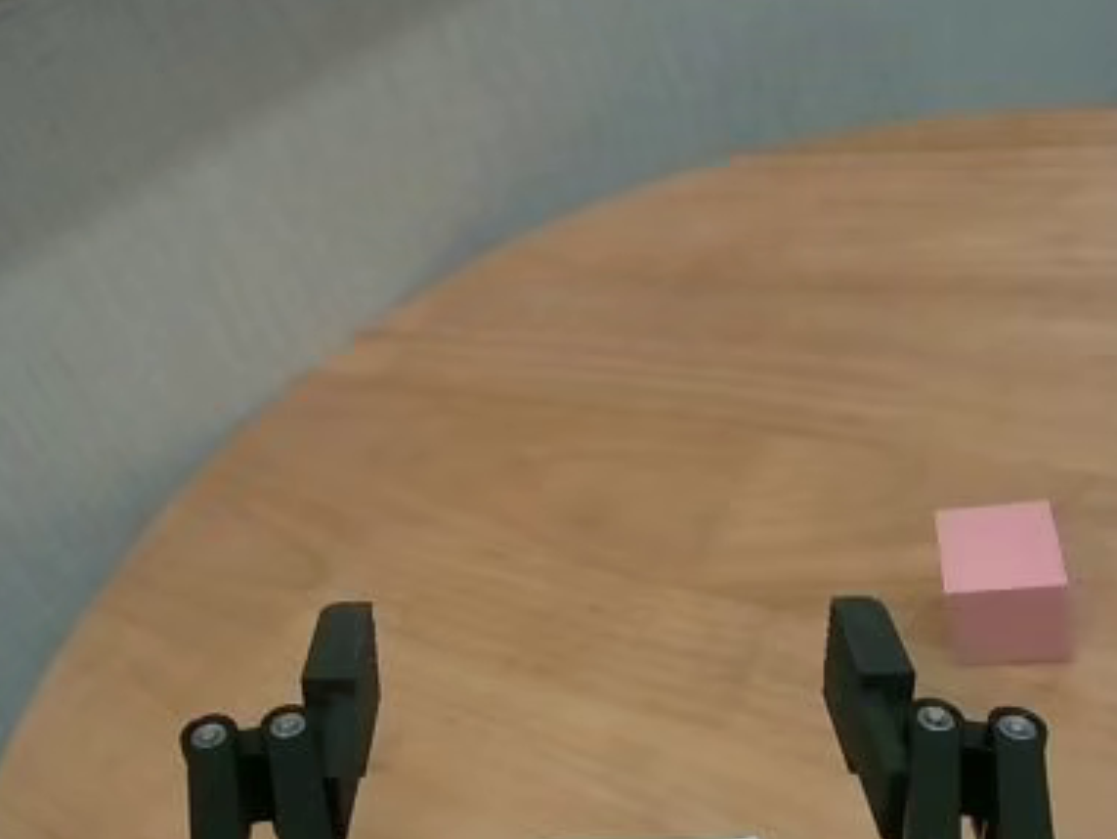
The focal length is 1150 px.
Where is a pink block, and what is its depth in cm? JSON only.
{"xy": [1001, 555], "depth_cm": 30.0}
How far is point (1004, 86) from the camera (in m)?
0.939
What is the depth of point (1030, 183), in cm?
48.9
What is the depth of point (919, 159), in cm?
53.1
